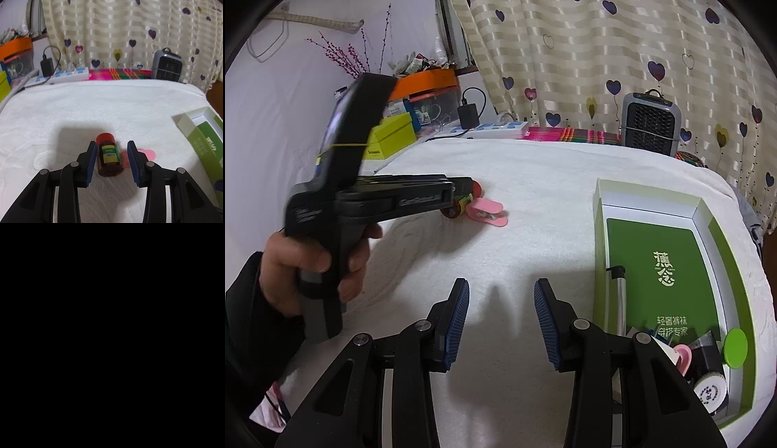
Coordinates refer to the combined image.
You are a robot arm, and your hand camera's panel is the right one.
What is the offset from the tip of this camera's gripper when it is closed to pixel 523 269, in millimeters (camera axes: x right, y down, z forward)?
(20, -2, 56)

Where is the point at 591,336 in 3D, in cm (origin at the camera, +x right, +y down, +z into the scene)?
(3.5, 4.0, 6.7)

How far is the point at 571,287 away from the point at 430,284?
0.412 ft

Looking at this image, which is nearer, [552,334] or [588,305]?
[552,334]

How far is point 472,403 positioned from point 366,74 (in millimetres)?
223

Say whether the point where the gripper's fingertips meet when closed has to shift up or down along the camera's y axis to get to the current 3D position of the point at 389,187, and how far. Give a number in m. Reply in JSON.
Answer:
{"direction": "up", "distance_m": 0.064}

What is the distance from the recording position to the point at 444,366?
2.33 inches

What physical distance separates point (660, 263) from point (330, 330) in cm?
30.0

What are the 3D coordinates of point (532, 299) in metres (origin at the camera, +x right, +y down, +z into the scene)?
(0.025, 0.055, 0.163)

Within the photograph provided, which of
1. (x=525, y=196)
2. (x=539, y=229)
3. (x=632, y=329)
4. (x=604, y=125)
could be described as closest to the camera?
(x=632, y=329)

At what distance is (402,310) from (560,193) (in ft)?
0.731

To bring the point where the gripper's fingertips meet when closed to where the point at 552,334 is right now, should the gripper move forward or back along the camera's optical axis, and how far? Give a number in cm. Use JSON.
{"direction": "back", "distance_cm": 5.4}

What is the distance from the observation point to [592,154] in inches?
12.53

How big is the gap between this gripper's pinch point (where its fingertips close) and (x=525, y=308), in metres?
0.042

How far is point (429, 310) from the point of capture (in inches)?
6.55

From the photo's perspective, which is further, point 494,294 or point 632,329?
point 494,294

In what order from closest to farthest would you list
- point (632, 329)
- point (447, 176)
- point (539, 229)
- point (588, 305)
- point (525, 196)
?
point (632, 329), point (588, 305), point (539, 229), point (525, 196), point (447, 176)

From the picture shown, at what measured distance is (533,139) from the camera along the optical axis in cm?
45.6

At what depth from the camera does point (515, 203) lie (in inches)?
10.09

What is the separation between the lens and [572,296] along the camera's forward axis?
0.157 meters

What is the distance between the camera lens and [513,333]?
0.144 metres

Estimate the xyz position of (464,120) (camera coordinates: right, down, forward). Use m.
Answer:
(-0.094, -0.287, 0.497)

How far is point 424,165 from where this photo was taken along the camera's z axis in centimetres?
38.3

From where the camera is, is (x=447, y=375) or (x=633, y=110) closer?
(x=447, y=375)

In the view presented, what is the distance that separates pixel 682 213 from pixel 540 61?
563 millimetres

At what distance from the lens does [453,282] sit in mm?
186

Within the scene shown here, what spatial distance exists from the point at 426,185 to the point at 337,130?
7.3cm
